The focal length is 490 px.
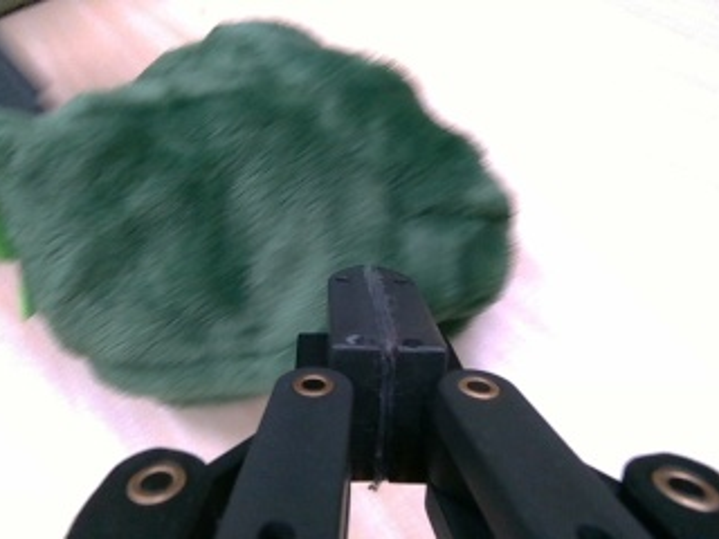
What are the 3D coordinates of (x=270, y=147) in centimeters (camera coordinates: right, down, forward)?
(-2.6, -3.6, 14.3)

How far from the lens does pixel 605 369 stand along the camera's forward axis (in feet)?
0.536

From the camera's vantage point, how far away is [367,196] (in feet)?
0.450

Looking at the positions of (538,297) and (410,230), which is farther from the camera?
(538,297)

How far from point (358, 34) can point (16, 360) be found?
22.4cm

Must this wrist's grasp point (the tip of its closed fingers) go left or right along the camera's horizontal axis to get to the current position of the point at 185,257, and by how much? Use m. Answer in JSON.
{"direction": "left", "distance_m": 0.050}

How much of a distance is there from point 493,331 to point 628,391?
4.4 cm

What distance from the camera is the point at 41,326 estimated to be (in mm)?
175

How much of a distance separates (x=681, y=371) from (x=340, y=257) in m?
0.117

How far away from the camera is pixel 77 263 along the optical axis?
130 millimetres

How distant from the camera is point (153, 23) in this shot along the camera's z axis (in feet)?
0.919

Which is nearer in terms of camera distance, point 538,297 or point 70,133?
point 70,133

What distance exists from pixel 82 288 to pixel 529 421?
116 mm

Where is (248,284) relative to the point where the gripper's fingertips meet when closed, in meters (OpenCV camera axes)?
(-0.032, -0.002, 0.030)

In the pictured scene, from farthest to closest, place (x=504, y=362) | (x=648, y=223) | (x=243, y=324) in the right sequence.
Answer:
(x=648, y=223) → (x=504, y=362) → (x=243, y=324)

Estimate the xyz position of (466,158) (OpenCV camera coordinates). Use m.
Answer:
(0.031, -0.033, 0.149)

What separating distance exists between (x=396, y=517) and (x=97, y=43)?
0.959ft

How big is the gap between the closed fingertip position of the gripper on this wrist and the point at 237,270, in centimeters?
4.7

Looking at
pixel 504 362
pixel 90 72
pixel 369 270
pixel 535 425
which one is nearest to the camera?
pixel 535 425

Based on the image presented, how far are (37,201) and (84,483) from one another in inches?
3.48

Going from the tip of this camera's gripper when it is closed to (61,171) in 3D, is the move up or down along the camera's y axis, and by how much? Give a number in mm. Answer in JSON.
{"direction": "up", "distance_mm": 34}

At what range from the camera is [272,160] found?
0.142m

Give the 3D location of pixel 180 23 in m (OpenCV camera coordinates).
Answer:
(-0.105, -0.145, 0.279)

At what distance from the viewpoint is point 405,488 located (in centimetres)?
14.5

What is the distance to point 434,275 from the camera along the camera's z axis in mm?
126

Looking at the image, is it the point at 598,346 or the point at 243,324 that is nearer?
the point at 243,324

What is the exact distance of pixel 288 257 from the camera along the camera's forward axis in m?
0.140
